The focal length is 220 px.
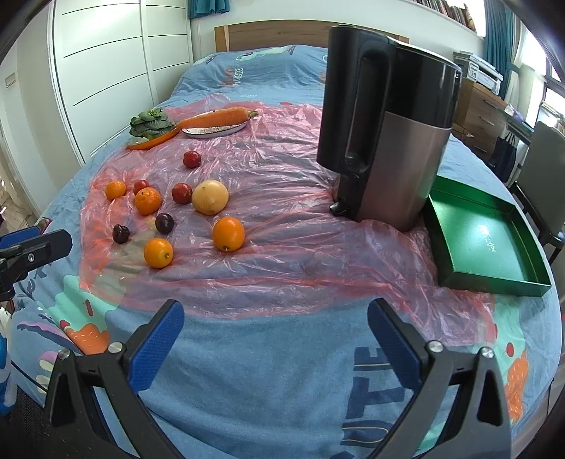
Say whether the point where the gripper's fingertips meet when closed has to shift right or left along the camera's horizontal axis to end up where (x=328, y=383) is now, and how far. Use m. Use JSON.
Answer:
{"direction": "right", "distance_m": 0.044}

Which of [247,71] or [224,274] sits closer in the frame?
[224,274]

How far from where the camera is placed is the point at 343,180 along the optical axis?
26.1cm

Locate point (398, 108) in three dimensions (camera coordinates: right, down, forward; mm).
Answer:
(118, -124, 158)

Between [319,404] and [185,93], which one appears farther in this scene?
[185,93]

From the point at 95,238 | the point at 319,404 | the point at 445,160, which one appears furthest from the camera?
the point at 445,160

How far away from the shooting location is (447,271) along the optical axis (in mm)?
188

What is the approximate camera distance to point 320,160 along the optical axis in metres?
0.200

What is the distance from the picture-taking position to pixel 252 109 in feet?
1.847

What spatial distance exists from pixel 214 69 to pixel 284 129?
98.7cm

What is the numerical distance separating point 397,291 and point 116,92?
4.897ft

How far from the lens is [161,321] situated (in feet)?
0.274

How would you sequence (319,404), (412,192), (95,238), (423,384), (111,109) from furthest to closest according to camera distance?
(111,109) > (95,238) > (412,192) > (319,404) > (423,384)

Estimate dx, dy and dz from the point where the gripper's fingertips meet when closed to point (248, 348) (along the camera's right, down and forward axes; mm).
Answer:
(-25, 63, 46)

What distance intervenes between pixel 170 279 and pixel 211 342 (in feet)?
0.290

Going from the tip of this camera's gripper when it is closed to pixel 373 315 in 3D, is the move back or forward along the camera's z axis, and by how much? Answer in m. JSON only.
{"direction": "back", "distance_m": 0.030}

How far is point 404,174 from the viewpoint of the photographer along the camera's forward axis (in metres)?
0.205

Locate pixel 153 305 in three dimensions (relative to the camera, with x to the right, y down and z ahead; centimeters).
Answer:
(-13.2, 7.4, 20.1)

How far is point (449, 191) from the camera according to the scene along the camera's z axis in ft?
1.022

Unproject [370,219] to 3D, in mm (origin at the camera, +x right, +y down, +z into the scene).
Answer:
(122, -23, 260)

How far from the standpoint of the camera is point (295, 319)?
0.631 ft

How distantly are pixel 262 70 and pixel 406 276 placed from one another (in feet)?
4.005

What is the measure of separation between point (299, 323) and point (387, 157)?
0.193 meters

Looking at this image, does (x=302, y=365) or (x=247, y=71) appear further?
(x=247, y=71)

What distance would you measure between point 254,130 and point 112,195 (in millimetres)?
337

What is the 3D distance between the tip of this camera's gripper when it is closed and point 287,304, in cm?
8.0

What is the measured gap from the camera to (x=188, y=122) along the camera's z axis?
1.565 ft
